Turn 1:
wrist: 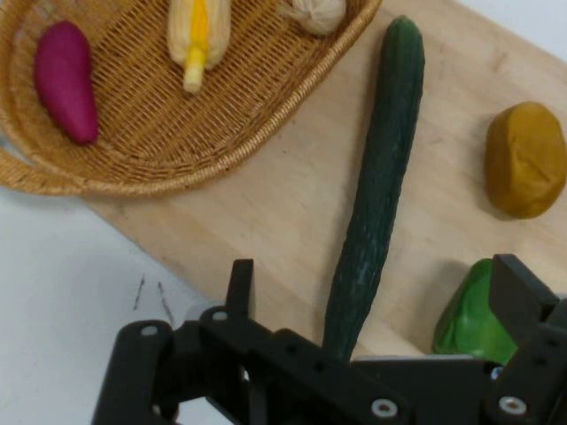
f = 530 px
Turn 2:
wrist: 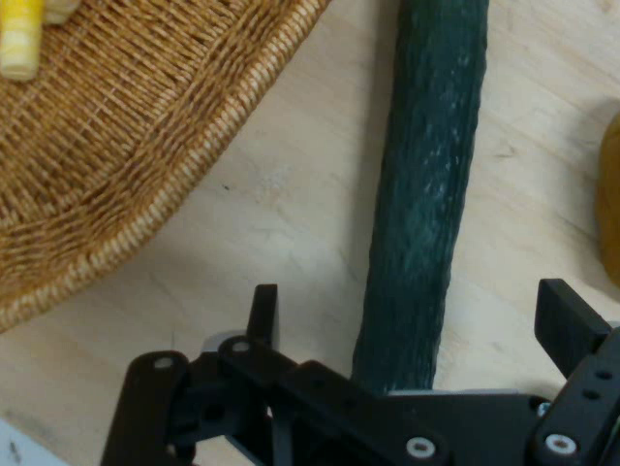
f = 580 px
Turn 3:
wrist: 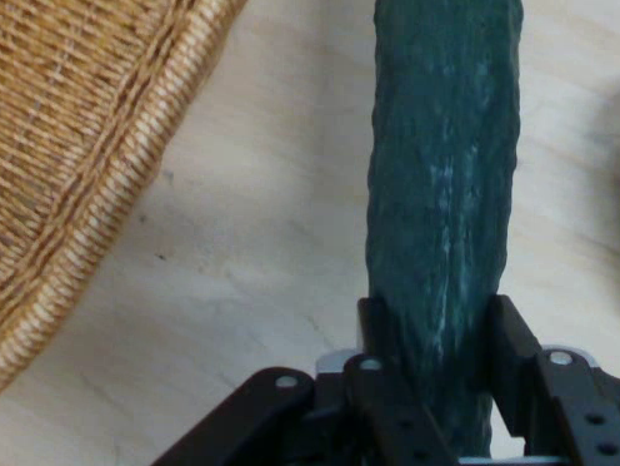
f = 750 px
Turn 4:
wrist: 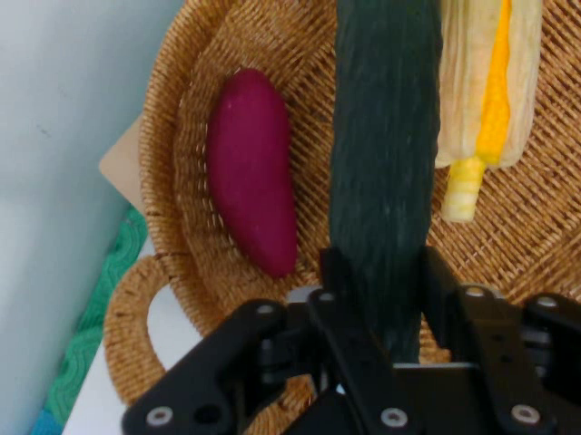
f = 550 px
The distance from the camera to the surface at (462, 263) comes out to 308 millimetres.
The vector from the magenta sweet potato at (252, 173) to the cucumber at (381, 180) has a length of 130 millimetres.
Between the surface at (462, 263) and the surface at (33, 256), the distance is 407 millimetres.
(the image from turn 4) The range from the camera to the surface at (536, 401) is 98 millimetres.
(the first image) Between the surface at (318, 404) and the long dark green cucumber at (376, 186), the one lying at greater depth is the long dark green cucumber at (376, 186).
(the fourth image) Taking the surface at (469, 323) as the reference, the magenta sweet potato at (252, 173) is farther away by 166 millimetres.
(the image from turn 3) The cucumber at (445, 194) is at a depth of 180 millimetres.
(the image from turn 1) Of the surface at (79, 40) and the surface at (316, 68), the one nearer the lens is the surface at (316, 68).
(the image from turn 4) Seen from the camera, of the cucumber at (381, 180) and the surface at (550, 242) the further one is the surface at (550, 242).
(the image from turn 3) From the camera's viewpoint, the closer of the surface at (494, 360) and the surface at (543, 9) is the surface at (494, 360).
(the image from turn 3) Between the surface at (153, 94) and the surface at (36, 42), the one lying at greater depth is the surface at (36, 42).
